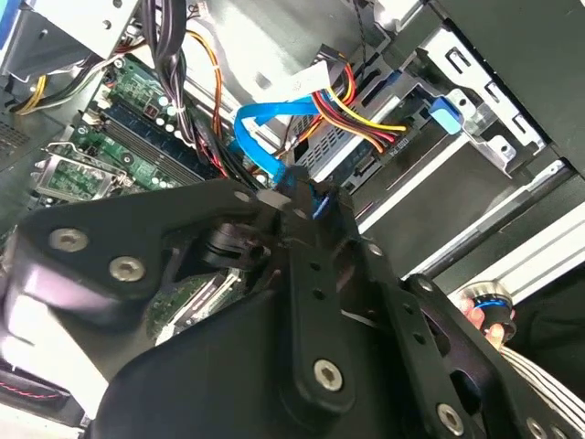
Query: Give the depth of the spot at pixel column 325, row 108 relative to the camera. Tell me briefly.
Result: Estimated at 183 mm.
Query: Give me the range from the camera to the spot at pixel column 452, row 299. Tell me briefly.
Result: Roughly 460 mm from the viewpoint.
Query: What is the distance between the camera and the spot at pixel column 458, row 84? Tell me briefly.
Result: Roughly 157 mm from the viewpoint.
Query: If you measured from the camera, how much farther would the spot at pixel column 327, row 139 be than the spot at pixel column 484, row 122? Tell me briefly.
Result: Something like 48 mm.
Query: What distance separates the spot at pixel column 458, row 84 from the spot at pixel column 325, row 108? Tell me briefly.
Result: ~61 mm
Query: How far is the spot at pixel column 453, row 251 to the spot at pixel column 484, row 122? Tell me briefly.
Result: Around 72 mm.
